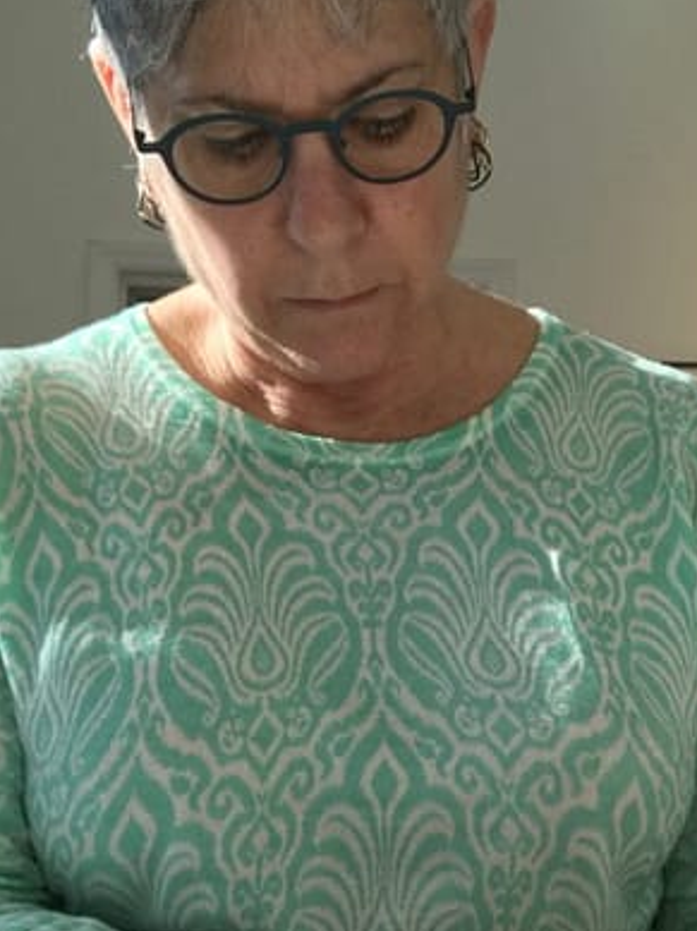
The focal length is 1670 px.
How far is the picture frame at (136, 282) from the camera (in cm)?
381.8
